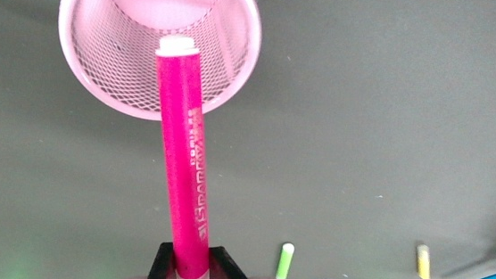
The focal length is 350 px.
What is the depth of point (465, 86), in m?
0.32
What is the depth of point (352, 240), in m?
0.51
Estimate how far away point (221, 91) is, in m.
0.18
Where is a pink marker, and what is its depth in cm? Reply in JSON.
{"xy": [177, 54], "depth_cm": 10.6}
